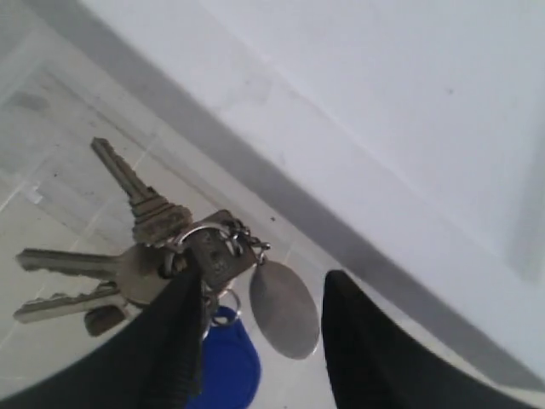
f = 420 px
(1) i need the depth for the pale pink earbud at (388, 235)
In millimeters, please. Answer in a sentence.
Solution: I can't answer that: there isn't a pale pink earbud in the photo.
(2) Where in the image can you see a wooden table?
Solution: There isn't a wooden table in this view.
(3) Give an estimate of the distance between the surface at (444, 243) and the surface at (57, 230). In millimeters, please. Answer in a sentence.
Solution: My estimate is 261 mm.
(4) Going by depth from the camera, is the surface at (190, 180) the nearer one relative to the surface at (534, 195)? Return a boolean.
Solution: False
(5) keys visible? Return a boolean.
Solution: True
